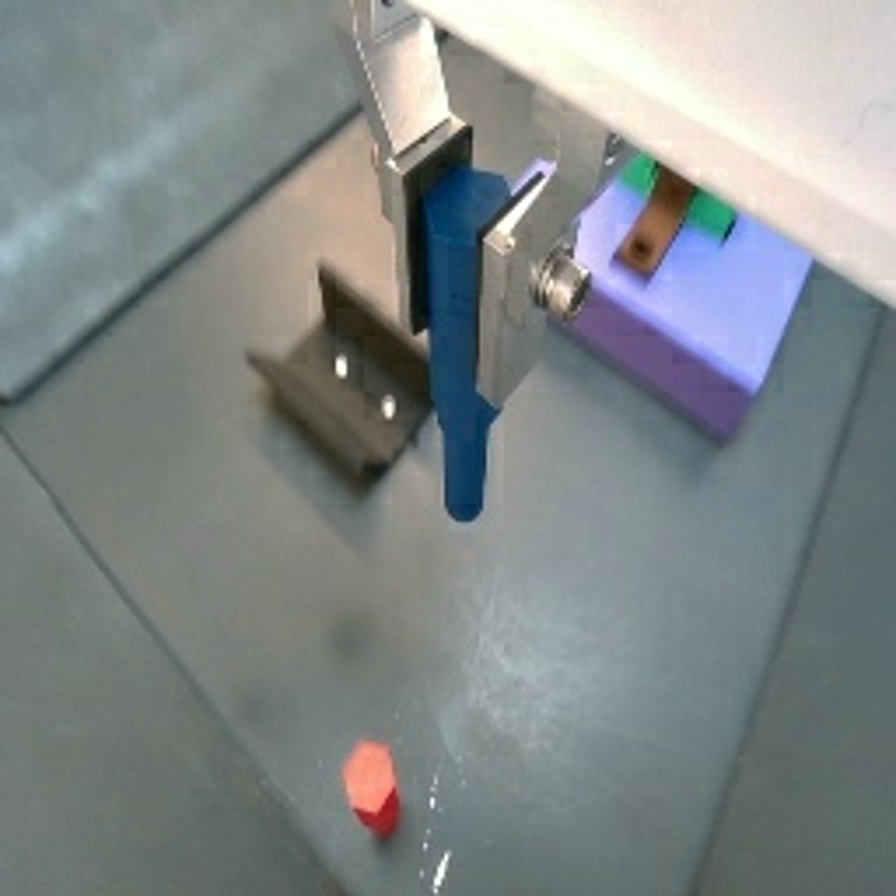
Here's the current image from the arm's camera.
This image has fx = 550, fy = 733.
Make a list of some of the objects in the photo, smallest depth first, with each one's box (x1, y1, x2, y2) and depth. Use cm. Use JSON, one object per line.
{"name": "red hexagonal peg", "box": [343, 742, 399, 836], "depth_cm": 23.6}
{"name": "purple box", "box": [564, 182, 812, 441], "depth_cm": 41.1}
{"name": "brown metal strip", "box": [616, 164, 696, 276], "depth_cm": 44.0}
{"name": "dark metal bracket", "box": [248, 266, 430, 476], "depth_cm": 44.6}
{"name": "green plastic part", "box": [620, 154, 738, 238], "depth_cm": 44.6}

